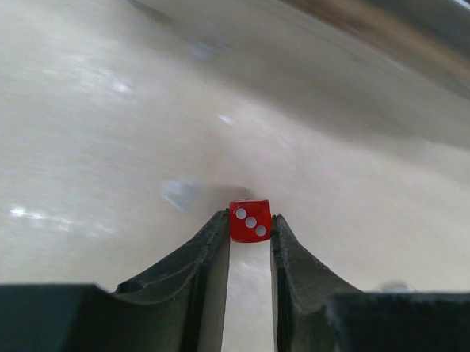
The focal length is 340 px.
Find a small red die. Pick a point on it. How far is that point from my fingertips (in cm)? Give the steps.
Where the fingertips would meet: at (250, 221), depth ≈ 14.8 cm
Small red die: at (248, 210), depth ≈ 14.1 cm
Forward = object depth - fingertip depth = 14.1 - 14.8 = -0.7 cm
Right of the fingertips ≈ -0.1 cm
Down from the fingertips ≈ -0.6 cm
Total distance = √(forward² + right² + down²) = √((-0.7)² + (-0.1)² + (-0.6)²) = 0.9 cm
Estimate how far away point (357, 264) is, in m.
0.187
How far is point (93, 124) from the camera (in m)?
0.152
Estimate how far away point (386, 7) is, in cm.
17.3
